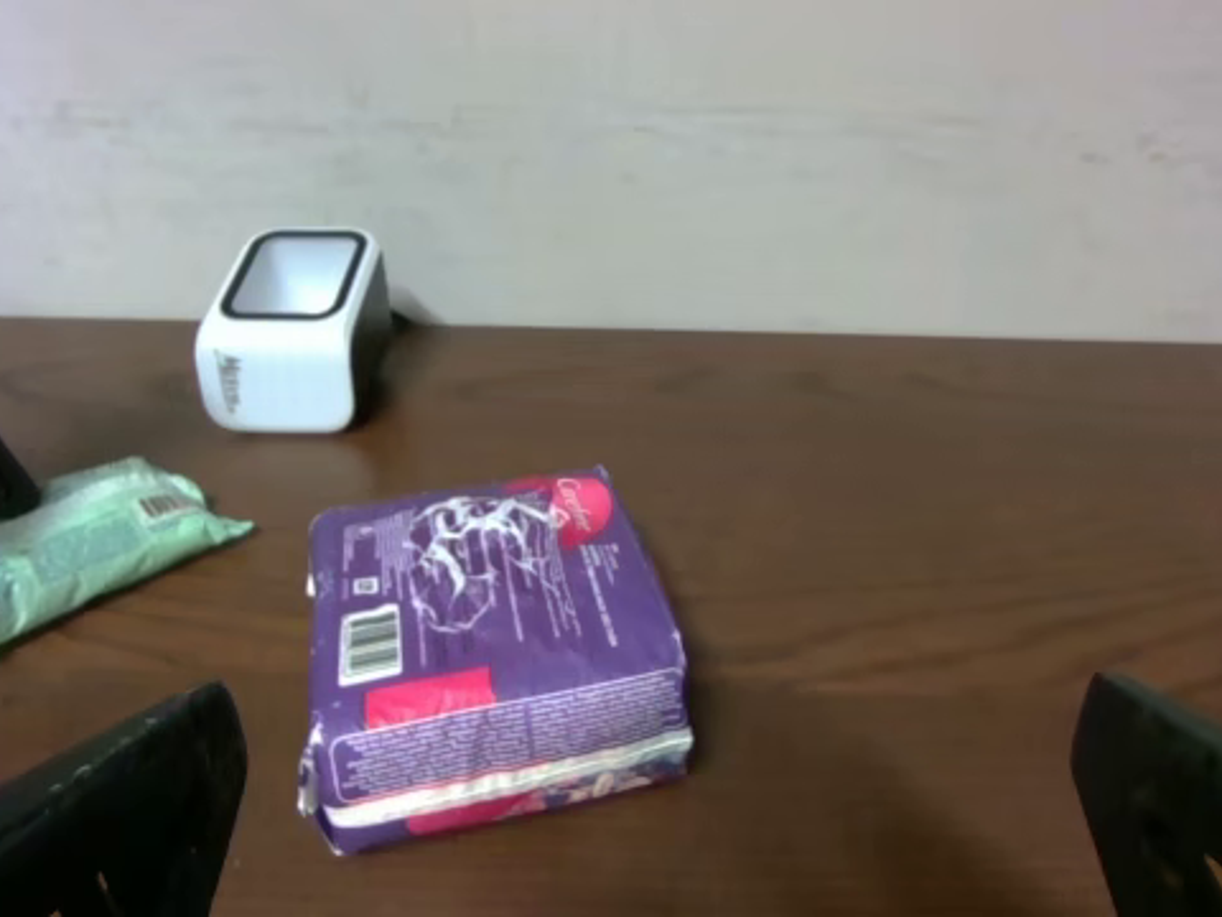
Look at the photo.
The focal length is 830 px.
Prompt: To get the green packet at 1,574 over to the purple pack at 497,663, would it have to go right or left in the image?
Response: right

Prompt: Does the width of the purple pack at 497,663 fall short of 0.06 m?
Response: no

